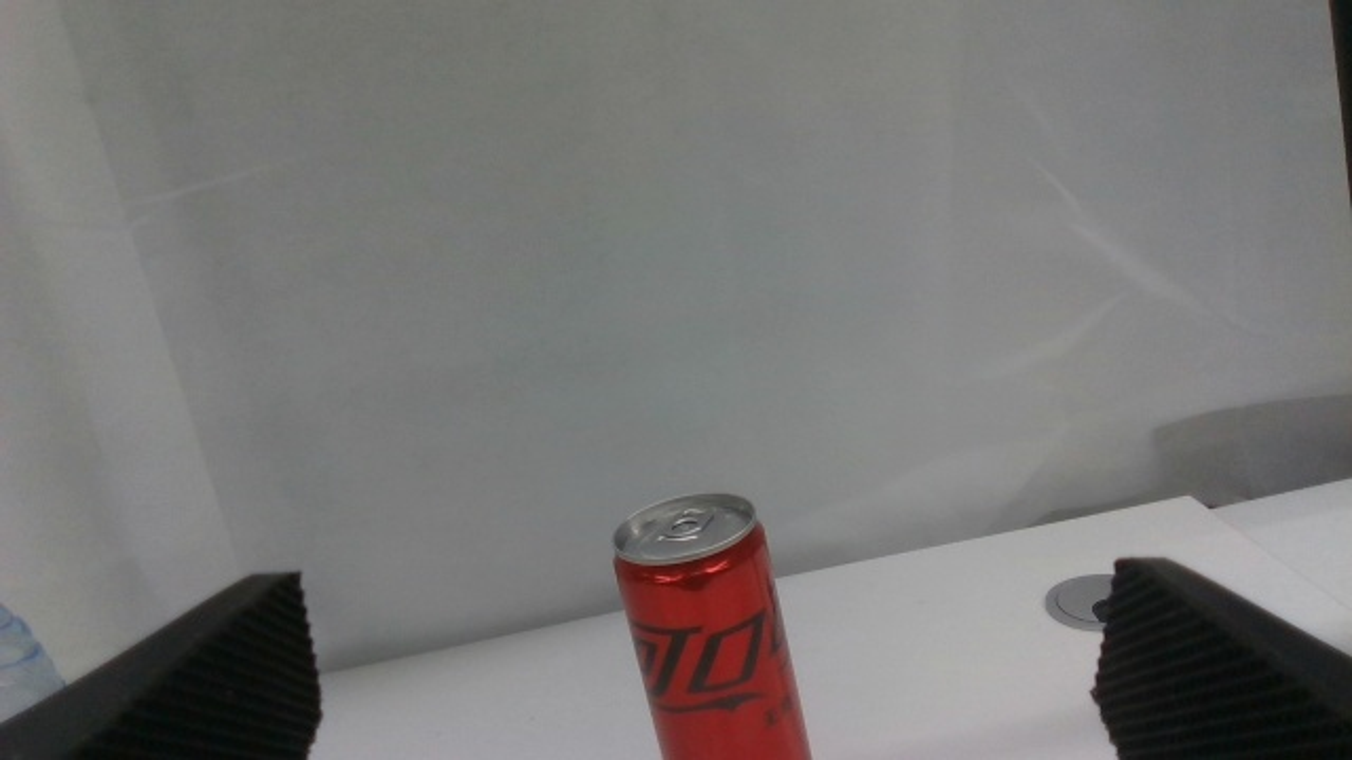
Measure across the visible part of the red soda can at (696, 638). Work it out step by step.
Real span ≈ 5.0 cm
Edges: (636, 651), (781, 620)
Span in pixels = √((781 - 636)² + (651 - 620)²) = 148 px
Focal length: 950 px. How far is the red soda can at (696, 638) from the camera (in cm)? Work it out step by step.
Depth = focal length × real span / span in pixels = 950 × 5.0 / 148 = 32.1 cm
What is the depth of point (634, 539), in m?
0.324
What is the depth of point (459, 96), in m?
0.532
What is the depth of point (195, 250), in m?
0.547
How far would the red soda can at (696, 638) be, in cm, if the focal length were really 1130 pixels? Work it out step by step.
Depth = focal length × real span / span in pixels = 1130 × 5.0 / 148 = 38.2 cm
